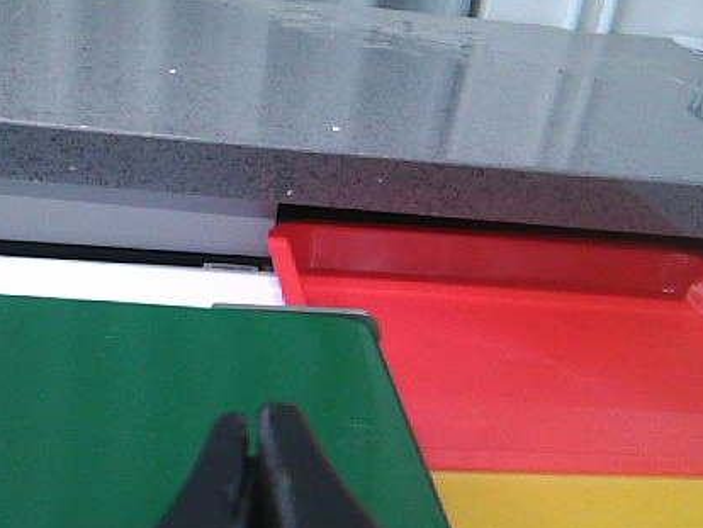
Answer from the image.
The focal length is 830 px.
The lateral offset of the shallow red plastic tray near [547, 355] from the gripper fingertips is 175 millimetres to the right.
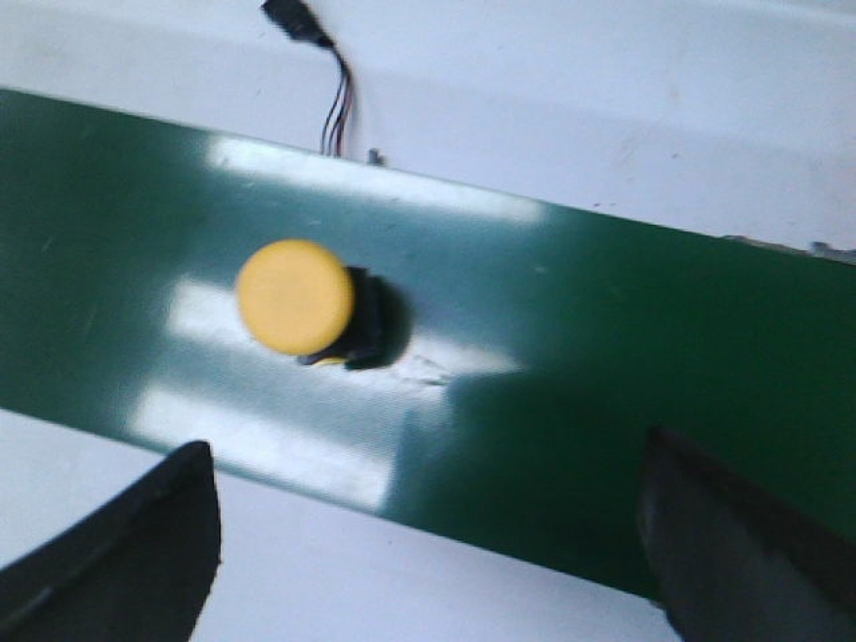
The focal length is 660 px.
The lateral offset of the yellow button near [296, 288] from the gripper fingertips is 41 millimetres to the left.
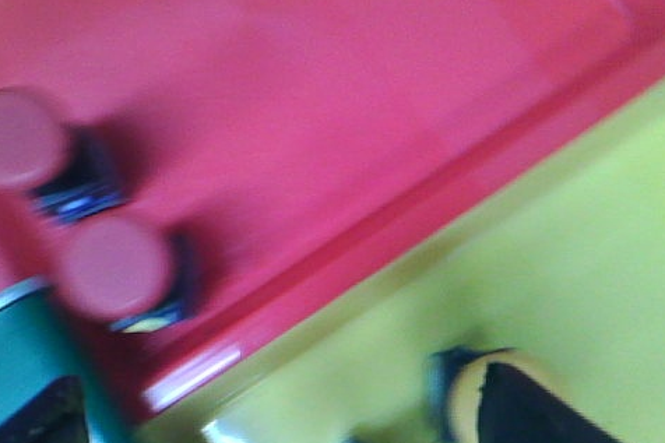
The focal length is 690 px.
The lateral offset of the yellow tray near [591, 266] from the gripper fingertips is 135 millimetres to the right.
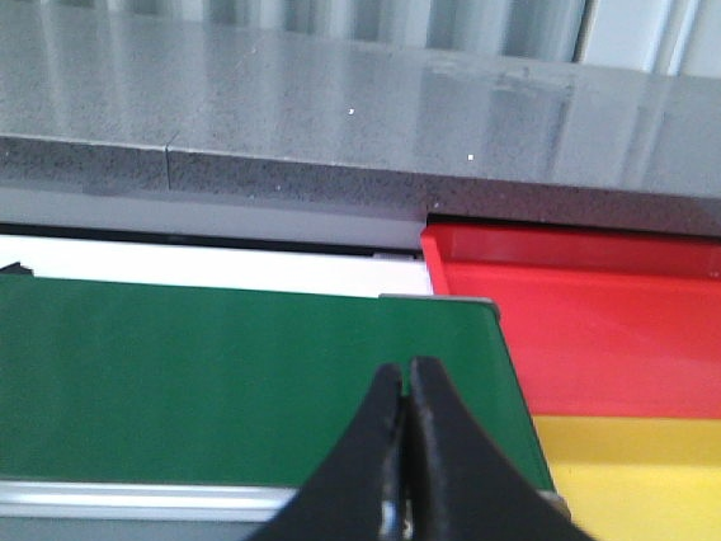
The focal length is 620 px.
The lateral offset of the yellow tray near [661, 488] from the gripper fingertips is 149 millimetres to the right.
